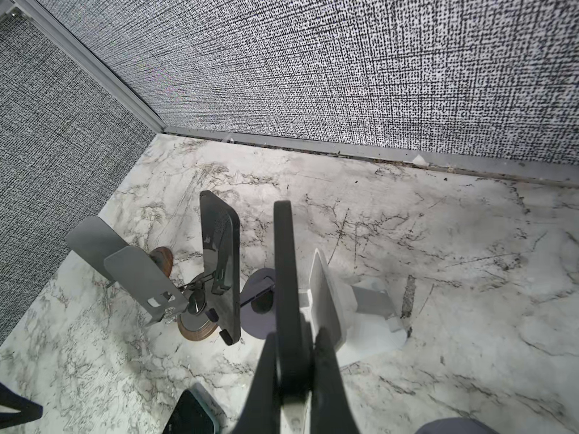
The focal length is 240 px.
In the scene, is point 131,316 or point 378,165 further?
point 131,316

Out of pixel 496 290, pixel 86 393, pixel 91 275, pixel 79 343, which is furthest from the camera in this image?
pixel 91 275

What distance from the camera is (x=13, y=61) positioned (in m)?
0.554

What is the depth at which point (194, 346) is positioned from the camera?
34.8 centimetres

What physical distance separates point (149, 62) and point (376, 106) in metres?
0.527

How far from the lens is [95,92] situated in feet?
2.238

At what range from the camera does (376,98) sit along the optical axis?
0.316m

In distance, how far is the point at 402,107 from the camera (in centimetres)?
30.7

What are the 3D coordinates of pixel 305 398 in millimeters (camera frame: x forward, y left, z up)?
(71, -5, -48)

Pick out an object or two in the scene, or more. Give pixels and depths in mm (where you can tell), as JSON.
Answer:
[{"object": "white stand", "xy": [324, 297]}, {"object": "phone", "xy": [285, 263]}, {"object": "counter", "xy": [475, 263], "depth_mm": 241}]

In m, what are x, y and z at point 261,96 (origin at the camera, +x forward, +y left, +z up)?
(0.437, 0.052, 0.207)

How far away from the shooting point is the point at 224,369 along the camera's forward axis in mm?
312

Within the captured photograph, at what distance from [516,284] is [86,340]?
2.155ft

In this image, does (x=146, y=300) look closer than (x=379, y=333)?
No

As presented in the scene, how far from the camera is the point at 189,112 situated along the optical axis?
64.6 centimetres

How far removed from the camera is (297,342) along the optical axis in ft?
0.226

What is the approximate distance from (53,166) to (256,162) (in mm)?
620

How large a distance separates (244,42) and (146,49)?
0.966 feet
